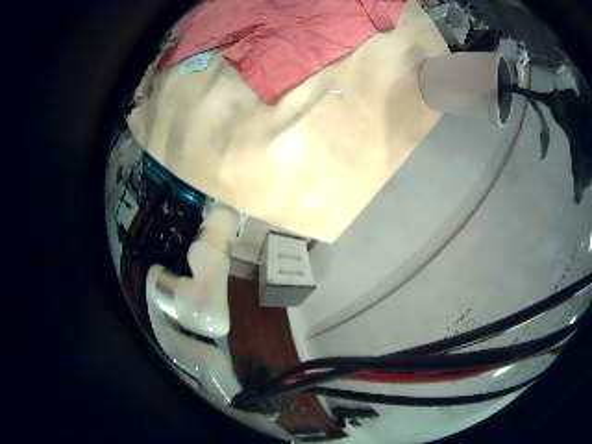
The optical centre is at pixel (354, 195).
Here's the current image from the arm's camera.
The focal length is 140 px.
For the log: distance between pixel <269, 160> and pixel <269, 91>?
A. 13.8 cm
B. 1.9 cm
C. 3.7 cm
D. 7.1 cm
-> A
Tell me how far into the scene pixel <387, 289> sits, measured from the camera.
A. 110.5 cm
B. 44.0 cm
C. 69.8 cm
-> C
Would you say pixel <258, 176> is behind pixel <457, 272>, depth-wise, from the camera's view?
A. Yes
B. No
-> B
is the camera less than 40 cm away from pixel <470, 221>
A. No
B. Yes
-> A
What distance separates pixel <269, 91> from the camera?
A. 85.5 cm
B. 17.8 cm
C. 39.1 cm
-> B
